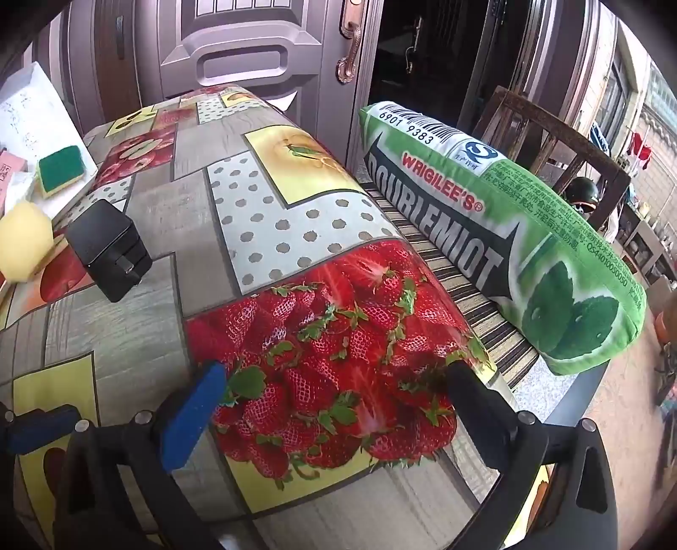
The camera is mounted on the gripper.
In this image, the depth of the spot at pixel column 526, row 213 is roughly 276 mm.
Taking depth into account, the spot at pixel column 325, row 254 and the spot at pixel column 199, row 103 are 471 mm apart.
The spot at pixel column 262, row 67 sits 590 mm from the camera.
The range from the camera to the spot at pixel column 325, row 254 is 151 mm.
